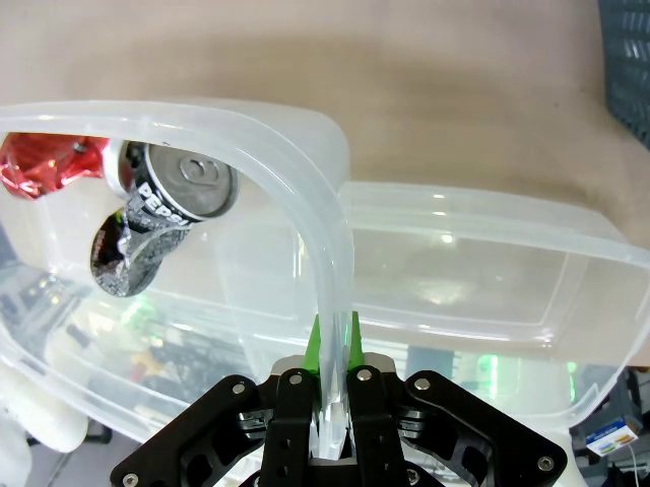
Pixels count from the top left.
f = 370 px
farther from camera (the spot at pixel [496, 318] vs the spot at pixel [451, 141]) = spot at pixel [496, 318]
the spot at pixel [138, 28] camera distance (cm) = 26.7
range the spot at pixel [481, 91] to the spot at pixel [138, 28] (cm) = 30.3
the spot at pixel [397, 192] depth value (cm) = 28.9
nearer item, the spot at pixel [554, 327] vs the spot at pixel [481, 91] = spot at pixel [481, 91]
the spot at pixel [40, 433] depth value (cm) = 43.6
